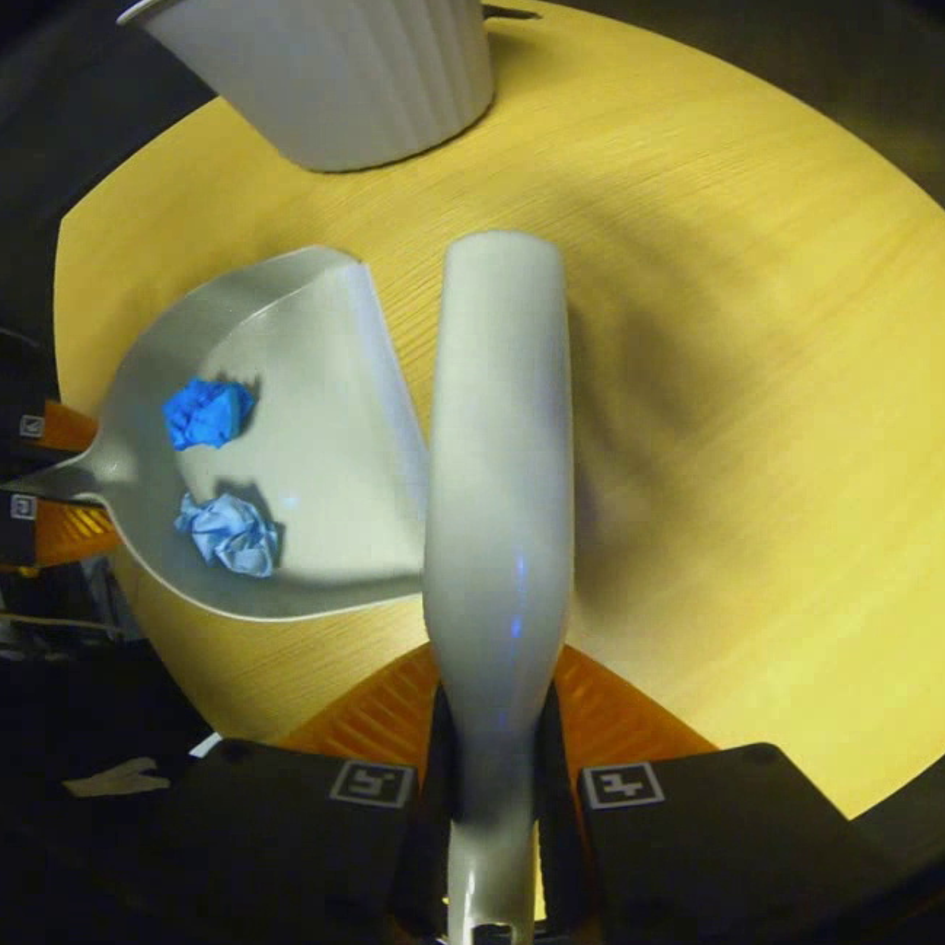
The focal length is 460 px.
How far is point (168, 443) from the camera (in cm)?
21.2
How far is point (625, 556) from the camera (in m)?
0.171
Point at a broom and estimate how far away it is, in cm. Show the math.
Position in the image: (500, 469)
Edge pixels: (423, 595), (569, 599)
Size in the image = sqrt((569 - 423)^2 + (599 - 595)^2) = 146 px
Physical size ≈ 3.0 cm
Distance from the camera = focal length * physical size / size in the image = 460 * 3.0 / 146 = 9.5 cm
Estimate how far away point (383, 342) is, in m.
0.198
